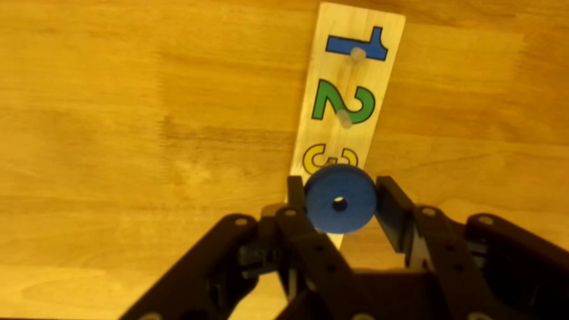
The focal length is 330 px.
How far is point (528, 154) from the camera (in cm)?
25.0
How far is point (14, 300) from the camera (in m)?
0.306
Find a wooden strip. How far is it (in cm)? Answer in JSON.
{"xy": [358, 32], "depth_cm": 20.7}
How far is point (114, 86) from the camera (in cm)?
22.0
